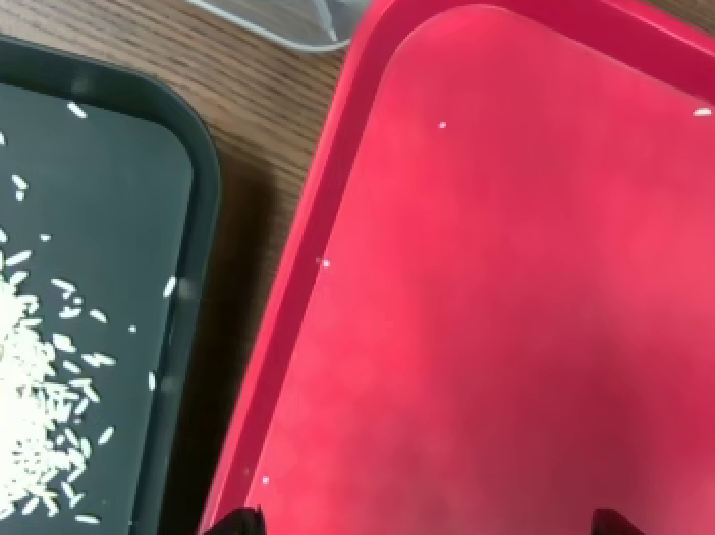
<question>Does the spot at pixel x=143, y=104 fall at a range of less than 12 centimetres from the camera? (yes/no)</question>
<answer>No</answer>
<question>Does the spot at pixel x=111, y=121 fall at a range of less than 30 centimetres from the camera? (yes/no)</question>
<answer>Yes</answer>
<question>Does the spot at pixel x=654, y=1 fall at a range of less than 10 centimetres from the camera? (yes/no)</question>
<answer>No</answer>
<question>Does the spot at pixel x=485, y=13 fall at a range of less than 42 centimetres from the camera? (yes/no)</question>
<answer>Yes</answer>
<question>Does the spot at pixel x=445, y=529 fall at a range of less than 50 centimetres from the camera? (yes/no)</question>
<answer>Yes</answer>
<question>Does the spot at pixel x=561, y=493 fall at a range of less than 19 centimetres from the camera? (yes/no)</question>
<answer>No</answer>
